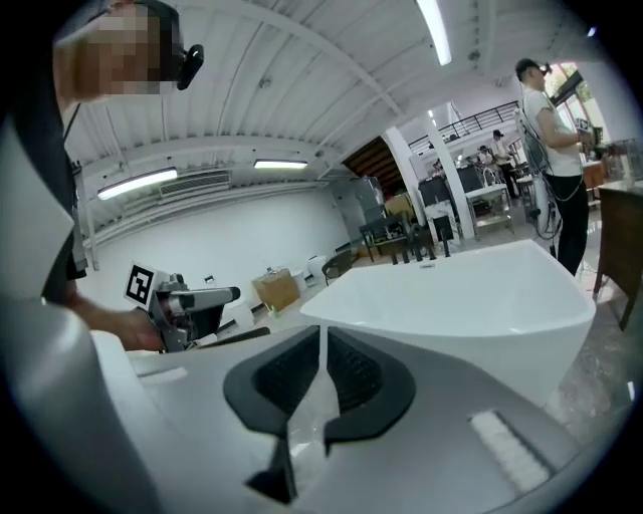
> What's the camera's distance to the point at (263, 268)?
about 3.43 m
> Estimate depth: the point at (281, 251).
about 3.80 m
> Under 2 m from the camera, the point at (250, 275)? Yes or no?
no
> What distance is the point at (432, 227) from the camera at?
about 2.30 m
